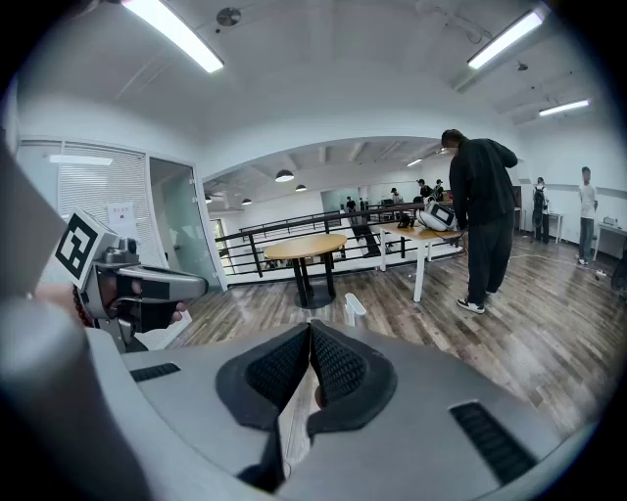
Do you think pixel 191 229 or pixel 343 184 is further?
pixel 343 184

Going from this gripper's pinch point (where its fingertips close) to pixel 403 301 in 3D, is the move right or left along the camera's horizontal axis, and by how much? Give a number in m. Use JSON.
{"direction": "right", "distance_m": 1.026}

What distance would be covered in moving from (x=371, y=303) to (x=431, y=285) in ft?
2.869

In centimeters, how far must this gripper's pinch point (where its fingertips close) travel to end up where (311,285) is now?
216.8

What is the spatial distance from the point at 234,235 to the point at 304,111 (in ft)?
7.776

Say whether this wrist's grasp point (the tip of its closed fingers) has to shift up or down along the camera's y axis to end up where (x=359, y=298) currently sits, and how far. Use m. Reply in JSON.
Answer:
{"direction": "down", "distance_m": 0.564}

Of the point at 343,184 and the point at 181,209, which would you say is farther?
the point at 343,184

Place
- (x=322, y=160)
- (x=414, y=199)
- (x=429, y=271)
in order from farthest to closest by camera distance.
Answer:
(x=322, y=160) > (x=414, y=199) > (x=429, y=271)

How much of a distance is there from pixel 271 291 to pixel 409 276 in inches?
82.95

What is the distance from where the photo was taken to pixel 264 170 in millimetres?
5420

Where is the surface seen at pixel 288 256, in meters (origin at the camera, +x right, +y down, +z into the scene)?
(-0.211, 0.078, 1.303)

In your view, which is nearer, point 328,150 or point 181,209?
point 181,209

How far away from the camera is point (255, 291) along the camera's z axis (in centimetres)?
233.4

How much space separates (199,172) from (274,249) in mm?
2056

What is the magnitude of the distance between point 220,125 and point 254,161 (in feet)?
3.135

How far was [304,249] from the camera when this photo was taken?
4.794 ft

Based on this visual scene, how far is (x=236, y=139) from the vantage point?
1914mm

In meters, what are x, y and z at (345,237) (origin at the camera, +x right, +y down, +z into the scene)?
(0.381, -0.125, 1.671)

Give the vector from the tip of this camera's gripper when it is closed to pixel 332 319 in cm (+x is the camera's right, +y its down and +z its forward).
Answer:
(21.9, 69.0, 133.6)

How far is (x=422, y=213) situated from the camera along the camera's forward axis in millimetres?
1278

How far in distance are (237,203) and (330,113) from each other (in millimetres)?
5382

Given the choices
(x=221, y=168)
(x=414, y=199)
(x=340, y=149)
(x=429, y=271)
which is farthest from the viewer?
(x=340, y=149)

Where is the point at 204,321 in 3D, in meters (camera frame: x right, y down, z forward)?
(-1.461, 0.995, 1.622)

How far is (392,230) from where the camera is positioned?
1718 mm

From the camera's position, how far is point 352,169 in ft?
18.498

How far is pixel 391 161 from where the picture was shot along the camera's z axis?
5.353 metres

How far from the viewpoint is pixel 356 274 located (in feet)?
7.577
